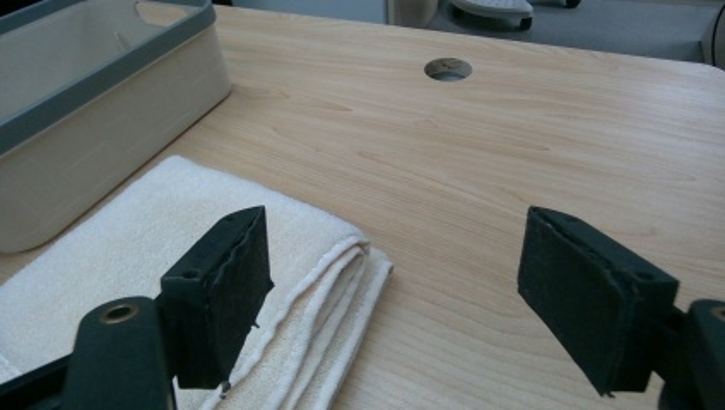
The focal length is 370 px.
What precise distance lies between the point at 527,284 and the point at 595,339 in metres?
0.024

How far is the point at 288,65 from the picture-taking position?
42.0 cm

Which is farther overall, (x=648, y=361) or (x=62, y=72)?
(x=62, y=72)

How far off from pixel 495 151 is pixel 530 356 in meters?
0.163

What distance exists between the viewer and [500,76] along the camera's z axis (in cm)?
37.0

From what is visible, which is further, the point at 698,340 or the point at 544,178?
the point at 544,178

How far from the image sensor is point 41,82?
381 mm

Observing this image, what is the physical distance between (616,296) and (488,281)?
0.525ft

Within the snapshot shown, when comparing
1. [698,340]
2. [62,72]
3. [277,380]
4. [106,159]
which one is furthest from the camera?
[62,72]

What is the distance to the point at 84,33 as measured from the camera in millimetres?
402

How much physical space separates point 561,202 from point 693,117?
0.161m

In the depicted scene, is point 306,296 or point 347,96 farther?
point 347,96

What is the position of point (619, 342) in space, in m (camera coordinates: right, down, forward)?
(0.046, 0.024, 0.066)

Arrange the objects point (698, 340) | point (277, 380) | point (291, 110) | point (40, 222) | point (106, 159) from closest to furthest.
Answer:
point (698, 340), point (277, 380), point (40, 222), point (106, 159), point (291, 110)

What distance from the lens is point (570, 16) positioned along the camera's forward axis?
65.67 inches

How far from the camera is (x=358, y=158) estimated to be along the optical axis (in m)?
0.303

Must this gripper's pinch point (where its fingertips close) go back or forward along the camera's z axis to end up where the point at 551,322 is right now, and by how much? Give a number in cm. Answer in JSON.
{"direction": "back", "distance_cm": 2.7}

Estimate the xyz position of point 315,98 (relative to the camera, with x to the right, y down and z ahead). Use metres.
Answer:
(-0.045, -0.107, 0.369)

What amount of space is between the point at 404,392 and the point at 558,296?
0.414 ft

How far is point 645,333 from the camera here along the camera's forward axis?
64 millimetres

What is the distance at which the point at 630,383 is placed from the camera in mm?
68

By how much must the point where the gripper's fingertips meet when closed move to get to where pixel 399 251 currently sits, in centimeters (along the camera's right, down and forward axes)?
(1.6, 2.1, 12.6)

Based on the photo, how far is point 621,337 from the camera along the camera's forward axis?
6.5 cm

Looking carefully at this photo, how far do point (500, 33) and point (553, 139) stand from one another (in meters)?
1.561

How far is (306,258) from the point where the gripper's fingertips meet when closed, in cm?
7.8

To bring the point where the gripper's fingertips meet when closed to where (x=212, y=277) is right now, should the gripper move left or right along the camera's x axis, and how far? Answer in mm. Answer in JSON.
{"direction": "left", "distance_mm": 36}

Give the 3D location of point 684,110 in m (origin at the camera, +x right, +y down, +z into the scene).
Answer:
(0.274, -0.081, 0.312)
